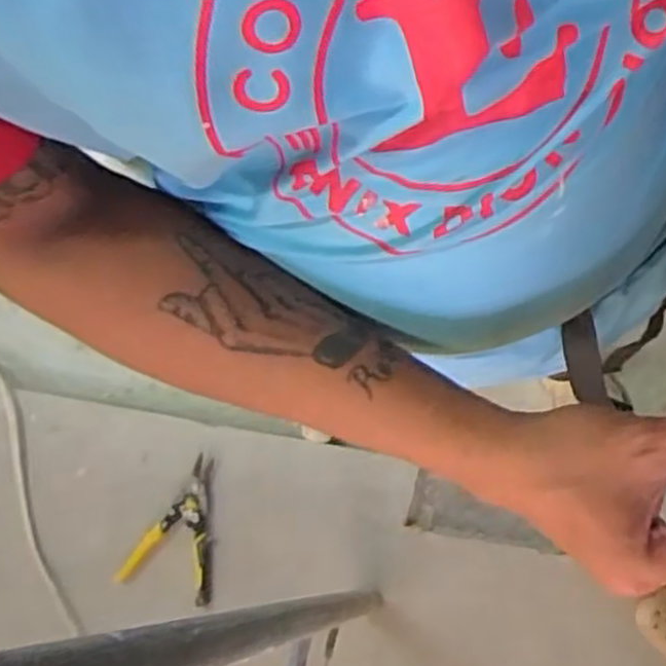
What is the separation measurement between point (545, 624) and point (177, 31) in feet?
3.807

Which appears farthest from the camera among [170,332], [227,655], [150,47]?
[227,655]

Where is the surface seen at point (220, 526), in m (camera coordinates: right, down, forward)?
(-0.171, 0.307, 1.277)

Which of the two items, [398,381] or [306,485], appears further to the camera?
[306,485]

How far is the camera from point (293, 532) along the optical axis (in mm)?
1265

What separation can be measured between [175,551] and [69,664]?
90.9 cm

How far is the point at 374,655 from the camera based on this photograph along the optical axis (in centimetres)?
119.5

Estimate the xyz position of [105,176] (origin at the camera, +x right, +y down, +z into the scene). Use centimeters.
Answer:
(-10.4, -7.3, 39.9)

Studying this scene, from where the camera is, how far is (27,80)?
25.6 centimetres

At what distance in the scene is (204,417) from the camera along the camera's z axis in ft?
4.420

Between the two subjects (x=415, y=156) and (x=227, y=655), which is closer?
(x=415, y=156)

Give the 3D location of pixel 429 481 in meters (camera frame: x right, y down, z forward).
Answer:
(0.161, 0.246, 1.287)

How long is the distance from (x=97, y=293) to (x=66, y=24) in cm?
16.5

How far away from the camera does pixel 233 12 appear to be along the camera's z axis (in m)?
0.230

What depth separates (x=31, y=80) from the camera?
25.5 centimetres

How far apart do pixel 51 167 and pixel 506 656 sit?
1.084 metres

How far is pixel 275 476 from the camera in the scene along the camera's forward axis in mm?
1294

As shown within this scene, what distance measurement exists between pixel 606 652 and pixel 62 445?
93.7cm

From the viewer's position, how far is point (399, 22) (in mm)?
246

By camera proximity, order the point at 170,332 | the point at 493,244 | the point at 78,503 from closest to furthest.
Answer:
the point at 493,244 → the point at 170,332 → the point at 78,503

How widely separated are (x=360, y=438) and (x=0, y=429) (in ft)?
3.882

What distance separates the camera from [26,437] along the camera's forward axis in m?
1.395

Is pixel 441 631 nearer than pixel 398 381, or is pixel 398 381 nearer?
pixel 398 381
